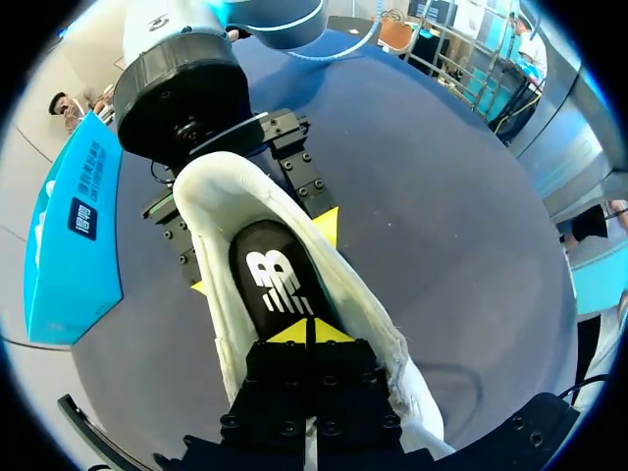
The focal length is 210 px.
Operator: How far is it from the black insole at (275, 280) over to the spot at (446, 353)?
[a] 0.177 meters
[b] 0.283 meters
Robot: [a]
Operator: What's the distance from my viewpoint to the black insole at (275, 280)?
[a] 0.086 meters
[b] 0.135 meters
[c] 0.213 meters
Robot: [b]
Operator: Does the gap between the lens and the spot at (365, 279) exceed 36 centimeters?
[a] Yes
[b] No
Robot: [b]
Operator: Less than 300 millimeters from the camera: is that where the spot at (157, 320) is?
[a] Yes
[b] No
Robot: [a]
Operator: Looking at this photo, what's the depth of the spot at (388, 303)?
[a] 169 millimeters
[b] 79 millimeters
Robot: [a]
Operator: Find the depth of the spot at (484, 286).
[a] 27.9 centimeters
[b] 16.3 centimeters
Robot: [b]
